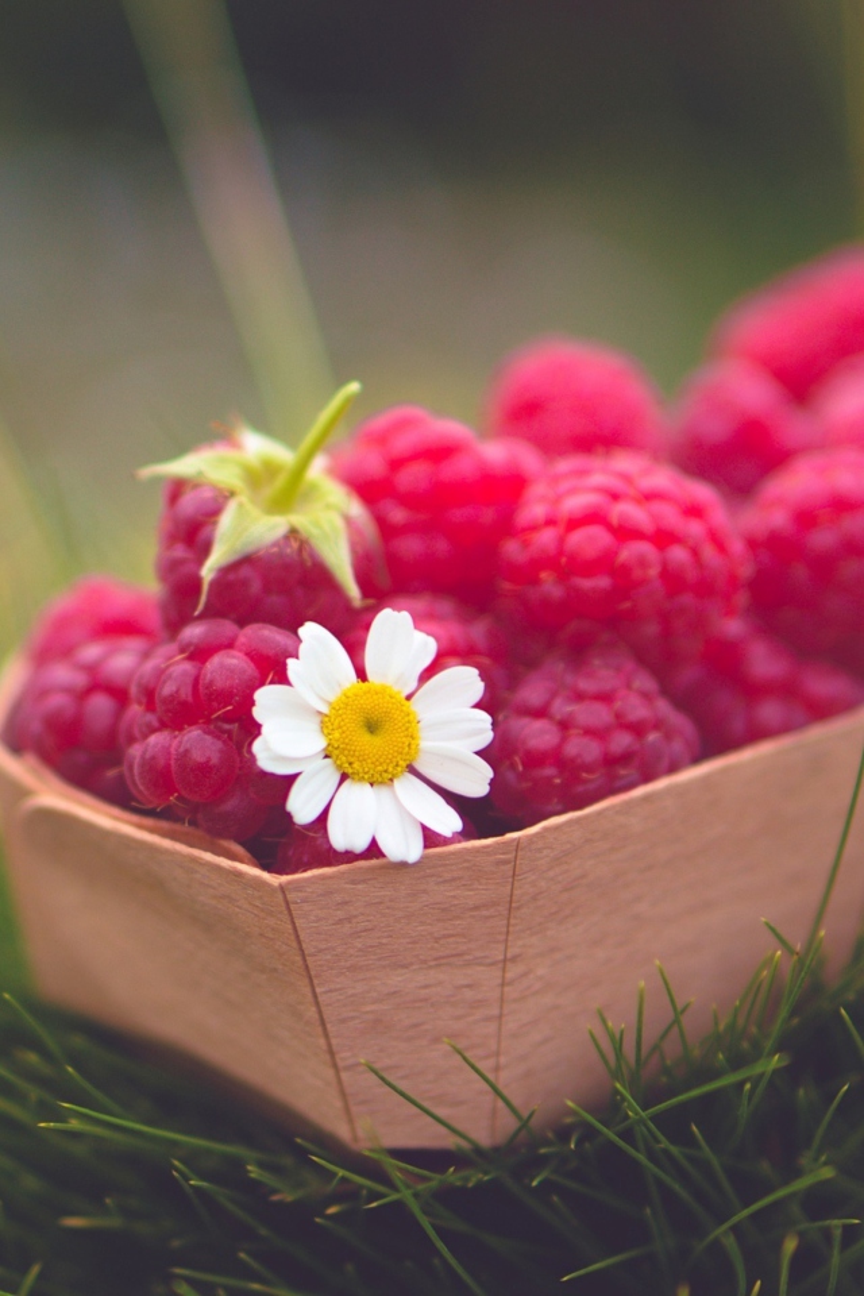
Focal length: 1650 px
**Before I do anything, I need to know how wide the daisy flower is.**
Roughly 1.9 centimeters

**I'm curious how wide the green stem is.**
Roughly 0.2 centimeters

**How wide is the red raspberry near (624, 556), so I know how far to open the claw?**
Roughly 2.2 centimeters

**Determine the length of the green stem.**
Roughly 1.4 centimeters

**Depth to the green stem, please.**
Roughly 14.8 centimeters

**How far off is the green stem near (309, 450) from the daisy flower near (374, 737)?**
Roughly 2.9 centimeters

